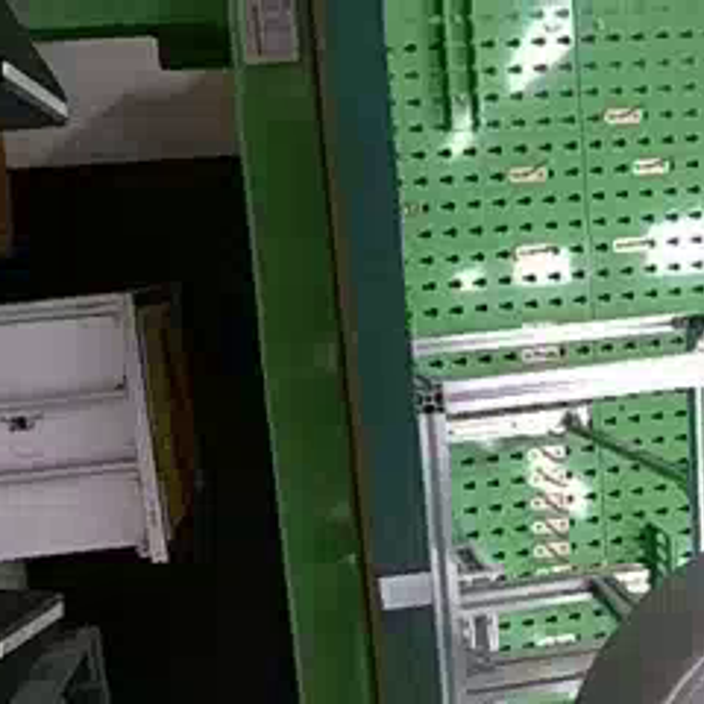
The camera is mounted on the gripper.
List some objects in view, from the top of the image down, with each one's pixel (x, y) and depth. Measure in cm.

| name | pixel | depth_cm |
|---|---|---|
| brown cardboard box | [159, 315] | 93.7 |
| green pegboard | [591, 623] | 131.0 |

